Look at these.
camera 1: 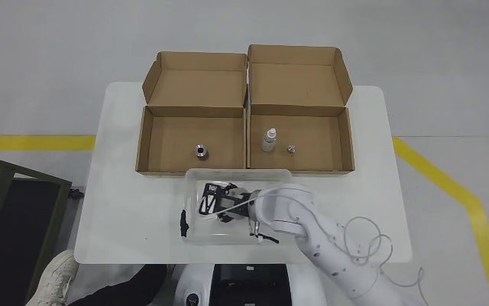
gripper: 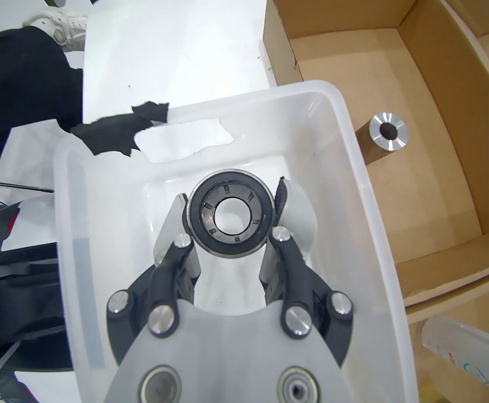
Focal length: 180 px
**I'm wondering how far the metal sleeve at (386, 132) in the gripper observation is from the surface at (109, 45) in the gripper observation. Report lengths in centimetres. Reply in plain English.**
The straight-line distance between the surface at (109, 45) in the gripper observation and the metal sleeve at (386, 132) in the gripper observation is 37.4 centimetres.

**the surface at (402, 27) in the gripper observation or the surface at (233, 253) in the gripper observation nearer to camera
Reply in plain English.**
Between the surface at (402, 27) in the gripper observation and the surface at (233, 253) in the gripper observation, the one that comes first in depth is the surface at (233, 253) in the gripper observation.

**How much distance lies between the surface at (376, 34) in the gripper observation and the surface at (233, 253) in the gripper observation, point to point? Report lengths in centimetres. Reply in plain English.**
distance from the surface at (376, 34) in the gripper observation to the surface at (233, 253) in the gripper observation is roughly 34.9 centimetres

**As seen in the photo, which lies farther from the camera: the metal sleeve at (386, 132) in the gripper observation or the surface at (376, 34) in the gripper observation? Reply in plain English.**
As for the metal sleeve at (386, 132) in the gripper observation and the surface at (376, 34) in the gripper observation, the farther away is the surface at (376, 34) in the gripper observation.

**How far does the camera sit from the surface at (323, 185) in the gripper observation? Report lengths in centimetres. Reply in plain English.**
The distance from the camera to the surface at (323, 185) in the gripper observation is 14.5 centimetres.

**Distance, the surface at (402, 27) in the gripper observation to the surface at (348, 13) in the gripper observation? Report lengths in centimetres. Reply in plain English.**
The straight-line distance between the surface at (402, 27) in the gripper observation and the surface at (348, 13) in the gripper observation is 9.4 centimetres.

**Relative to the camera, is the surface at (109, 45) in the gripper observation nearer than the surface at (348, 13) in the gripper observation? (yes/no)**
No

